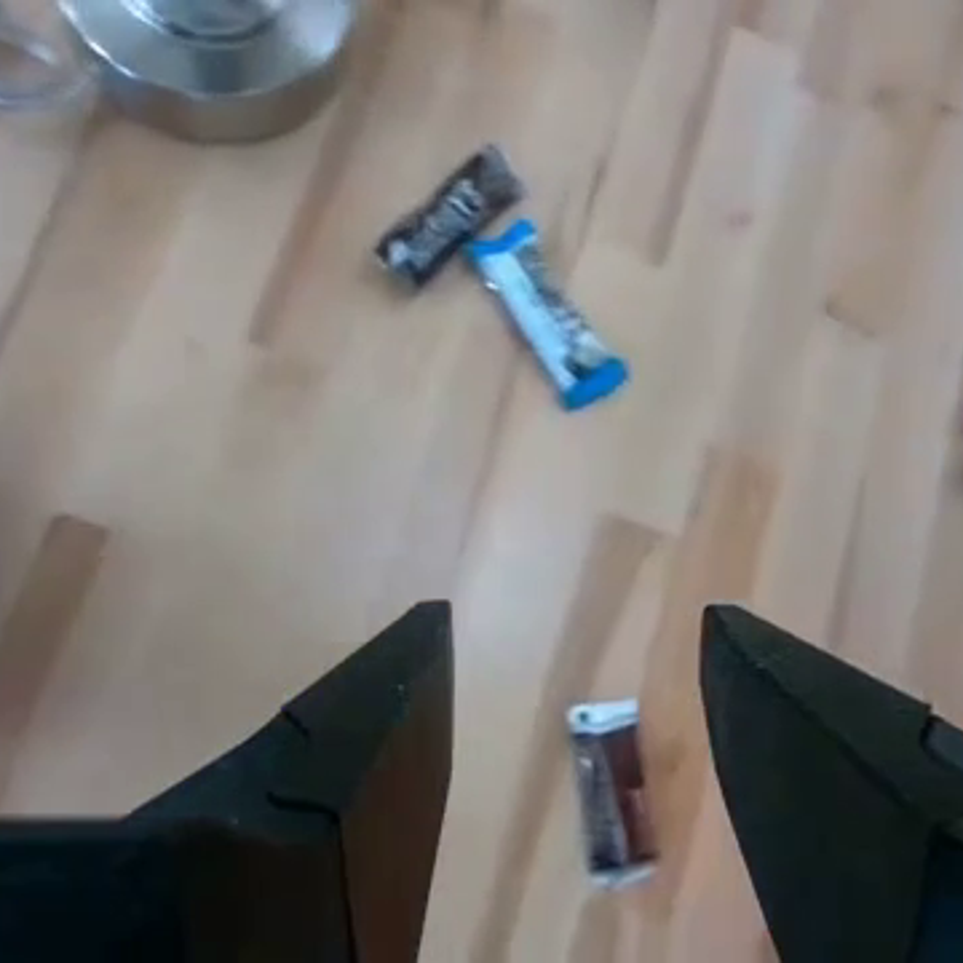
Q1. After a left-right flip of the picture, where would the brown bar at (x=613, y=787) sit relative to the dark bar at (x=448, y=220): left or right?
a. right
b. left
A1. b. left

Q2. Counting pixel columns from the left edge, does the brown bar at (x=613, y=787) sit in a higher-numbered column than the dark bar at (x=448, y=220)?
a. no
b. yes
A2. b. yes

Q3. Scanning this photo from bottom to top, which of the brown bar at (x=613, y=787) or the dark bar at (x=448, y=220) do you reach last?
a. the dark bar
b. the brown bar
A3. a. the dark bar

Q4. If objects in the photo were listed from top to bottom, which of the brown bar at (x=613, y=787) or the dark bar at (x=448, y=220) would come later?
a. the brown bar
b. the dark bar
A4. a. the brown bar

